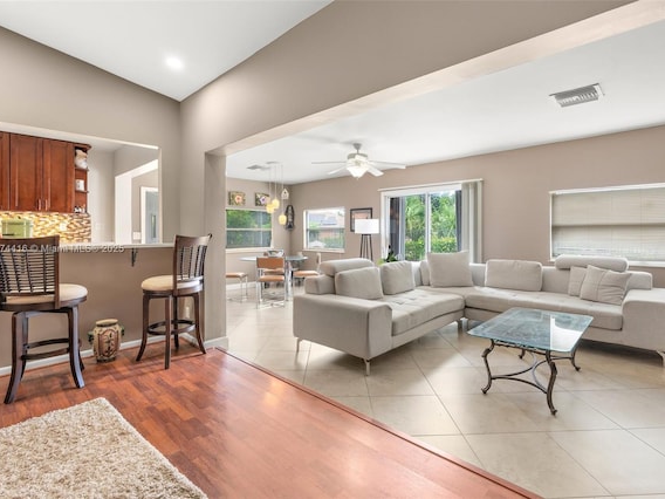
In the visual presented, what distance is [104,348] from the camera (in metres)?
3.19

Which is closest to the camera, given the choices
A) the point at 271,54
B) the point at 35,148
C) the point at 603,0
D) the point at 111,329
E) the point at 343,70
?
the point at 603,0

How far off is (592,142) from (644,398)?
3.36 meters

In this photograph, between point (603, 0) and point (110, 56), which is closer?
point (603, 0)

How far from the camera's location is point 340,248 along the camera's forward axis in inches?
312

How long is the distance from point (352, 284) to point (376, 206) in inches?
147

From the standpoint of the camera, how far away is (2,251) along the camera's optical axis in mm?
2417

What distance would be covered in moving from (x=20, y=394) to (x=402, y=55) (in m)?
3.48

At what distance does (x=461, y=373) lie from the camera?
296cm

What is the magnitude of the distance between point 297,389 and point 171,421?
864 mm

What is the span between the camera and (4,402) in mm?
2470

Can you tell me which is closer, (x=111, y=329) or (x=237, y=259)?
(x=111, y=329)

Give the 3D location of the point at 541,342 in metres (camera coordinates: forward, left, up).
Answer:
(2.37, -1.51, -0.67)

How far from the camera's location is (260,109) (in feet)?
9.27

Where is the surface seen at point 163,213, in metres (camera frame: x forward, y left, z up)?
(3.74, 1.80, 0.38)

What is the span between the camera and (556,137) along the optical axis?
173 inches

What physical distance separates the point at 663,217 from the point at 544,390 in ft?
10.5

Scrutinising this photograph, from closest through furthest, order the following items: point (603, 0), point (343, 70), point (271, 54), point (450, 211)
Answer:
point (603, 0)
point (343, 70)
point (271, 54)
point (450, 211)

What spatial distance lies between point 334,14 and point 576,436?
9.98 ft

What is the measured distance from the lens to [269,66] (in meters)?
2.74

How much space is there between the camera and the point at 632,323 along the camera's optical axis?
10.2 ft

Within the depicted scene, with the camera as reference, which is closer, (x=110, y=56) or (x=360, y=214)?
(x=110, y=56)

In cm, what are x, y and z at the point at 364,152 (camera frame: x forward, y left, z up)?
(535, -52, 153)
